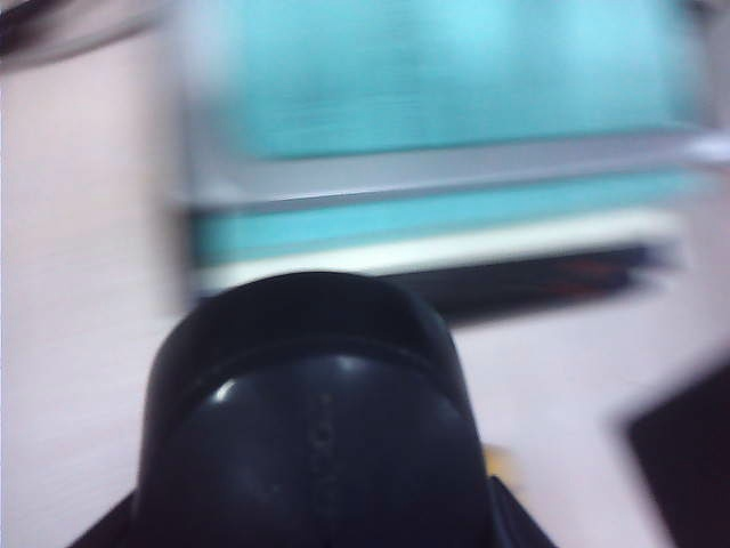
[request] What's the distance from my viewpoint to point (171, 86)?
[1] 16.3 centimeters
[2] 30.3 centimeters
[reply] 2
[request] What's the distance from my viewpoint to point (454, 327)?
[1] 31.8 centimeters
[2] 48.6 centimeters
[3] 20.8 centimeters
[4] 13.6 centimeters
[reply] 1
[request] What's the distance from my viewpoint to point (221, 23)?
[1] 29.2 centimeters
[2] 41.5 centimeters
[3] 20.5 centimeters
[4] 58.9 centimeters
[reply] 3
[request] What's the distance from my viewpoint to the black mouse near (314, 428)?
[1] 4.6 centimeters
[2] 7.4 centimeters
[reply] 2
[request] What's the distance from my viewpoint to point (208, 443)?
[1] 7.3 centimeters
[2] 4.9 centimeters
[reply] 1
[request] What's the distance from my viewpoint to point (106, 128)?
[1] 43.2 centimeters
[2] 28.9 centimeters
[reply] 2
